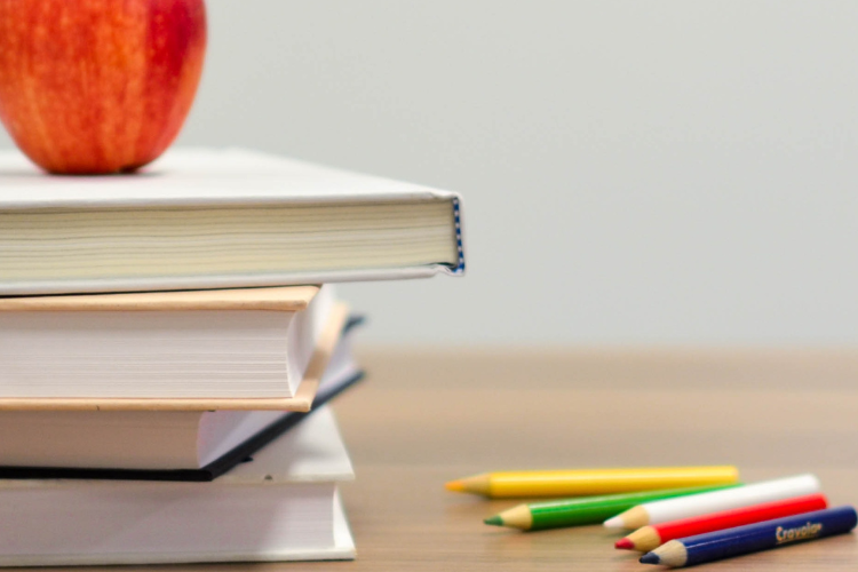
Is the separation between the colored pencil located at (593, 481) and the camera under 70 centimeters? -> Yep
